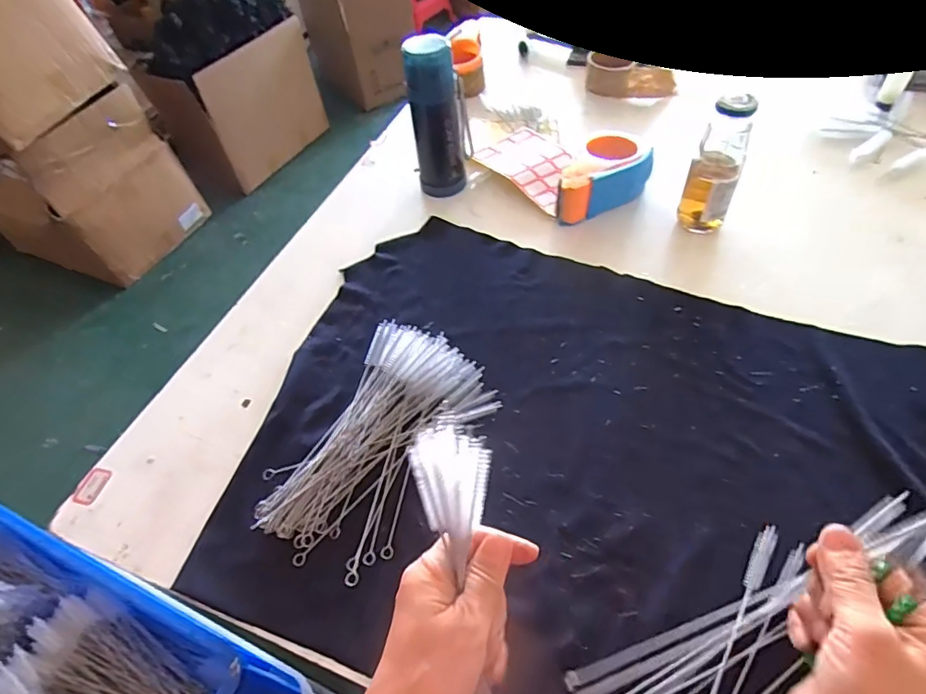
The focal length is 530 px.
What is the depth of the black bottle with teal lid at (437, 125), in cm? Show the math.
Endpoints: (425, 33), (449, 196)
Physical size ≈ 23.6 cm
Size in pixels = sqrt((449 - 425)^2 + (196 - 33)^2) = 165 px
Depth = focal length * physical size / size in pixels = 530 * 23.6 / 165 = 75.8 cm
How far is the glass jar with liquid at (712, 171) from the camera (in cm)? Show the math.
Endpoints: (743, 93), (693, 232)
Physical size ≈ 18.6 cm
Size in pixels = sqrt((743 - 693)^2 + (232 - 93)^2) = 148 px
Depth = focal length * physical size / size in pixels = 530 * 18.6 / 148 = 66.6 cm
